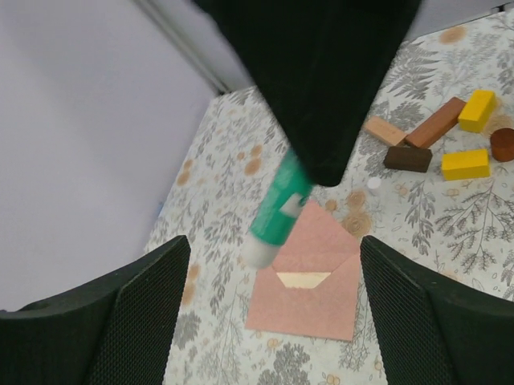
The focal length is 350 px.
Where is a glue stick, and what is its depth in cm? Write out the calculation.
Location: (283, 202)
Endpoints: (261, 203), (295, 220)
Size in pixels = sqrt((295 - 261)^2 + (220 - 203)^2) = 38 px
Physical size: about 1.8 cm
Depth = focal length * physical size / size in pixels = 350 * 1.8 / 38 = 16.6 cm
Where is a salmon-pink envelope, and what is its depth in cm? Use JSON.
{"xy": [302, 304], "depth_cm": 45.8}
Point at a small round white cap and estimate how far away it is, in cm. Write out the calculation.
Location: (259, 253)
Endpoints: (243, 247), (273, 260)
Size in pixels = sqrt((273 - 243)^2 + (260 - 247)^2) = 33 px
Physical size: about 1.6 cm
Depth = focal length * physical size / size in pixels = 350 * 1.6 / 33 = 17.0 cm
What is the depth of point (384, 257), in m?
0.120
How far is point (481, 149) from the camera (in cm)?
43.8
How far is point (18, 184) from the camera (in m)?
0.557
